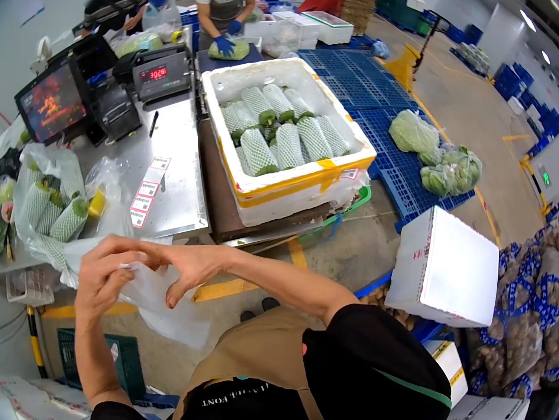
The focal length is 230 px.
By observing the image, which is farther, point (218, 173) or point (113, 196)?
point (218, 173)

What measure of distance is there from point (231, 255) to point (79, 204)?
56.9 centimetres

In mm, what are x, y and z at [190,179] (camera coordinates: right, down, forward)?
(-270, -94, 657)

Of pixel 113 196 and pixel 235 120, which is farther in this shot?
pixel 235 120

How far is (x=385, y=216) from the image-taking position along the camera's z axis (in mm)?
1592

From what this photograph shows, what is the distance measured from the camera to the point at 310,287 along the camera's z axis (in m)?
0.346

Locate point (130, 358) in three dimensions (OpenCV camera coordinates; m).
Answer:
(-0.904, 0.914, 0.956)

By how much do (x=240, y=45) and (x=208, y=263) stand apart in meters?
1.527

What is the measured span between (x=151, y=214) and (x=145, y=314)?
308 mm

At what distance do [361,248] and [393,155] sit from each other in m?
0.825

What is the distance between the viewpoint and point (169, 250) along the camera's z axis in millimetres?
292

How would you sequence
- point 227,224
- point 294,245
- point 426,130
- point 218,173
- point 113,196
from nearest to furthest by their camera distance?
point 113,196, point 227,224, point 218,173, point 294,245, point 426,130

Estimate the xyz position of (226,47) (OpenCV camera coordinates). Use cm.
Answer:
(-33.7, -107.4, 120.3)

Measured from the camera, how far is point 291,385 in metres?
0.188

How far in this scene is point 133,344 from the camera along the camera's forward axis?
102.8 cm

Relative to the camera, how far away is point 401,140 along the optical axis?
163.6 centimetres

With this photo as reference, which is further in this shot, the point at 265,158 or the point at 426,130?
the point at 426,130

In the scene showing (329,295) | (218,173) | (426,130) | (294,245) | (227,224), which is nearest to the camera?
(329,295)

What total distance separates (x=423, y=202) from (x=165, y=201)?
170.4cm

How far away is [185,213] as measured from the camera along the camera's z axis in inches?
24.23

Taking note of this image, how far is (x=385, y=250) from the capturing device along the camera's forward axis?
1490mm

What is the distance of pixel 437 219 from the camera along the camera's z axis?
32.46 inches

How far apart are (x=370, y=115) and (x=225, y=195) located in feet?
5.212
